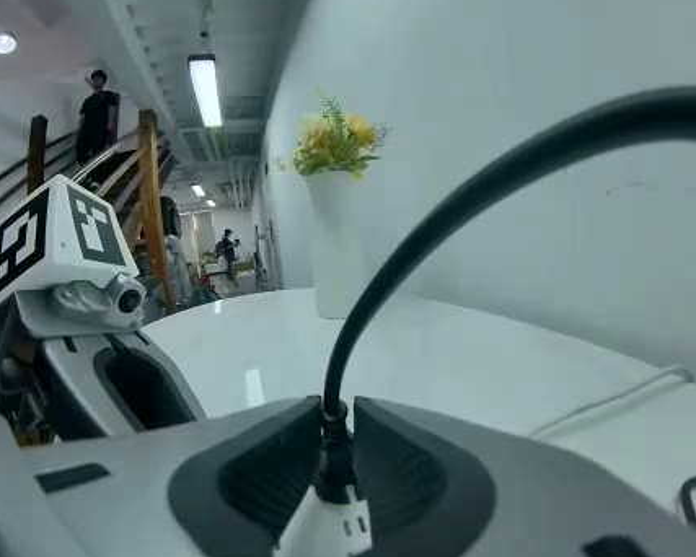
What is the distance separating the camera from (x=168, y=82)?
170.9cm

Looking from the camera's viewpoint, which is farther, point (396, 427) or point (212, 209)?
point (212, 209)

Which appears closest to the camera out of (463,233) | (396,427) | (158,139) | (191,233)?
(396,427)

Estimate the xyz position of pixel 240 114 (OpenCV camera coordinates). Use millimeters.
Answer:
(-1347, -2092, 2617)

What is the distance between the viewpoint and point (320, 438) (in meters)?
0.101

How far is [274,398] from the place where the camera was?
213mm

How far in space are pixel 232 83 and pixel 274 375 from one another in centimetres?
308.5

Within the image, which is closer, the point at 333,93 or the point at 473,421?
the point at 473,421

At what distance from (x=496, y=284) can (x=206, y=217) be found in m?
3.967

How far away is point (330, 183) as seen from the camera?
0.354m

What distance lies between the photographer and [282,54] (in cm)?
152.2

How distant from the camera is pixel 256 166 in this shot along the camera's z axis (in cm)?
333.1

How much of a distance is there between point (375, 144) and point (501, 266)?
0.277 m

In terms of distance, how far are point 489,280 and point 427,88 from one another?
40.8 cm

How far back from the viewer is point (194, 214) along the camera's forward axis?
331.2 centimetres

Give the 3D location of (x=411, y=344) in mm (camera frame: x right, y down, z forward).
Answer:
(79, 82, 296)

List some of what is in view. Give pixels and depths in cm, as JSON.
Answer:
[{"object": "small black plug", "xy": [333, 456], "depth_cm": 10.4}]

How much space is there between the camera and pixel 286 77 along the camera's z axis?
1.510 m
